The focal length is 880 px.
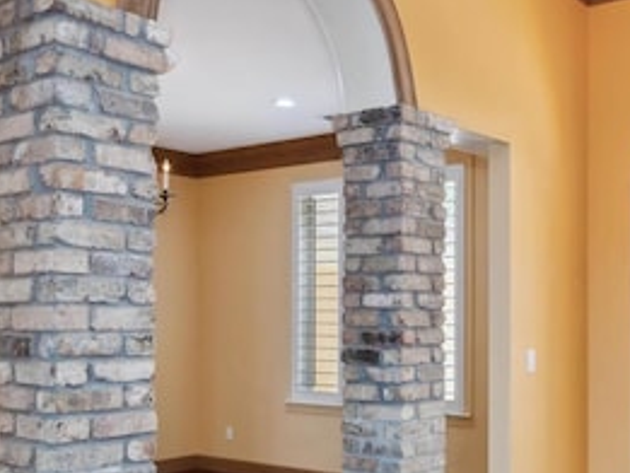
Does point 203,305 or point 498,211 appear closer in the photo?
point 498,211

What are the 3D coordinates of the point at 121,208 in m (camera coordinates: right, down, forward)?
(-0.52, -0.07, 2.57)

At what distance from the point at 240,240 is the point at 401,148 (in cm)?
492

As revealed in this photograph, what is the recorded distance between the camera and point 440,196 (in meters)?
3.72

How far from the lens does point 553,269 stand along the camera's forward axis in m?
4.59

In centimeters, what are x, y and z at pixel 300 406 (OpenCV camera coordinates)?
(-11, 149, 770)

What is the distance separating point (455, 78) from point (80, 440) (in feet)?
7.73

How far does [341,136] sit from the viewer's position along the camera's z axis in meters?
3.79

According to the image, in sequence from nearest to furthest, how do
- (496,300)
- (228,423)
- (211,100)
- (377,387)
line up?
(377,387), (496,300), (211,100), (228,423)

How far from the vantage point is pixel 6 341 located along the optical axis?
2.51 metres

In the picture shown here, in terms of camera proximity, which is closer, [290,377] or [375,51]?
[375,51]

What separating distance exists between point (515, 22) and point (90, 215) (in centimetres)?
268

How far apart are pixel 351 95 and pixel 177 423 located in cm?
541

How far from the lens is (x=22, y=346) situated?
2.45 metres

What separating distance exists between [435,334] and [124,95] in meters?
1.67

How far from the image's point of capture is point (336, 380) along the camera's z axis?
7613 millimetres

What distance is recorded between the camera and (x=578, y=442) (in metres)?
4.68

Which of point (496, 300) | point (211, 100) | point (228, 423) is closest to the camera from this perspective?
point (496, 300)

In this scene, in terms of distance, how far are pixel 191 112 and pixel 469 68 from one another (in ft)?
11.1

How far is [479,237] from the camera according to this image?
6502mm

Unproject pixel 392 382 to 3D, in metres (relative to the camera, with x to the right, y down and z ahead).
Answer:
(0.31, 0.59, 3.48)

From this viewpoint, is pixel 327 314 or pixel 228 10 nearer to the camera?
pixel 228 10

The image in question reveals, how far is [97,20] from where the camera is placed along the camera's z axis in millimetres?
2564
